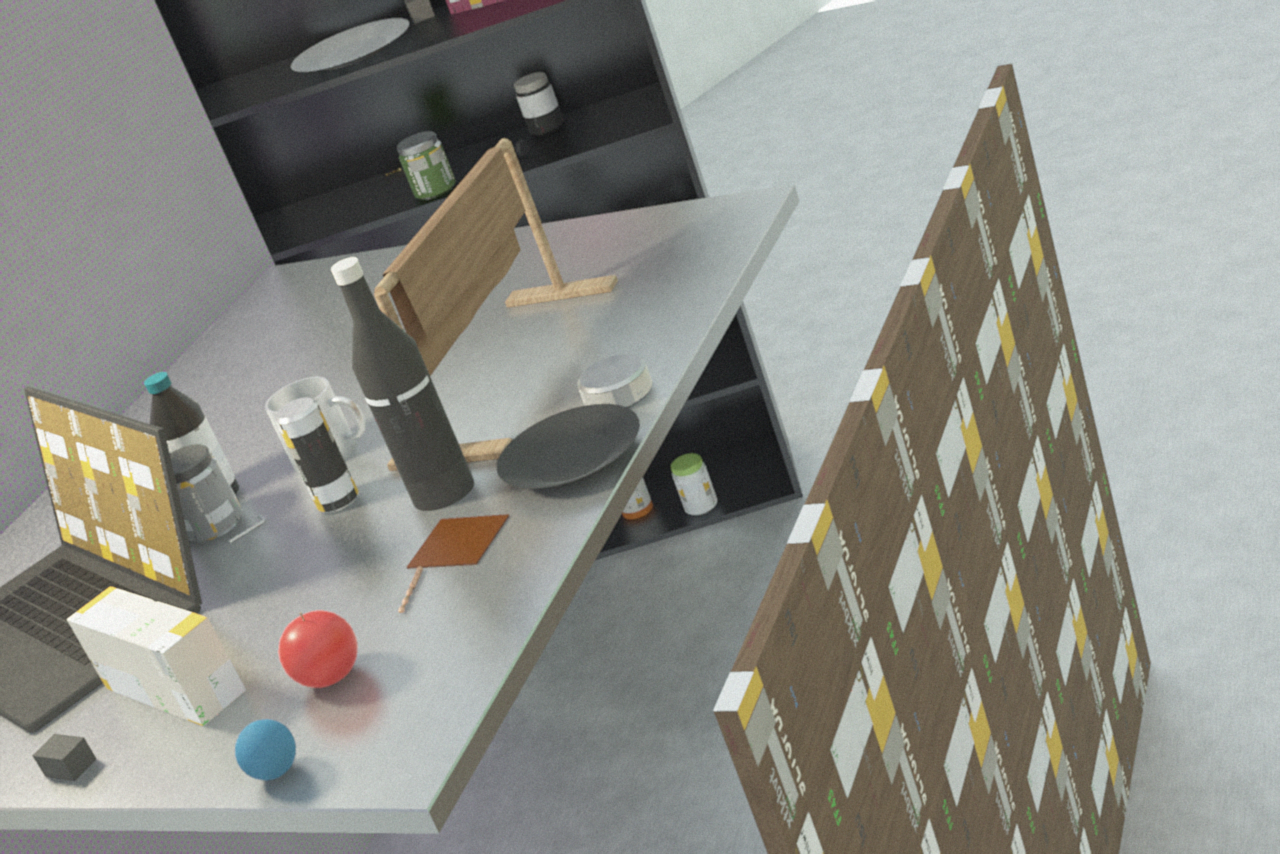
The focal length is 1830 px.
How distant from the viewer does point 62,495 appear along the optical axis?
2236mm

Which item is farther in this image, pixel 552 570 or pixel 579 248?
pixel 579 248

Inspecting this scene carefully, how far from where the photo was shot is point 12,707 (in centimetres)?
197.5

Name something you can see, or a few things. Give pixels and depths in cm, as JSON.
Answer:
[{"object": "bottle", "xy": [403, 399], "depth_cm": 201.4}]

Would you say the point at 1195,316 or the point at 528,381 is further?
the point at 1195,316

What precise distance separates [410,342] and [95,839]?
0.959 meters

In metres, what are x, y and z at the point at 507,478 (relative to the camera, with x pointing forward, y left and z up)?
(2.050, 0.149, -0.058)

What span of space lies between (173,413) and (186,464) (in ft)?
0.285

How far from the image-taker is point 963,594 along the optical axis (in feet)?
6.465

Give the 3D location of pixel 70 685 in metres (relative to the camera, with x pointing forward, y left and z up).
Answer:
(1.977, 0.616, -0.280)

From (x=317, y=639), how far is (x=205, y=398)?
87.6cm

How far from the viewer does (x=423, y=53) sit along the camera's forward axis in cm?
313.0

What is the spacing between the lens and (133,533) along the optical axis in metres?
2.111

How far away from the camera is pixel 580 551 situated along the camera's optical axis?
190.8 centimetres

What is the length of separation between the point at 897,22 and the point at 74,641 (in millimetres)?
4334

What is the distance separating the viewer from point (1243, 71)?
466.0 centimetres

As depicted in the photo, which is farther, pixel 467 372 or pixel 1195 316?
pixel 1195 316

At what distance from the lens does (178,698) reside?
6.047ft
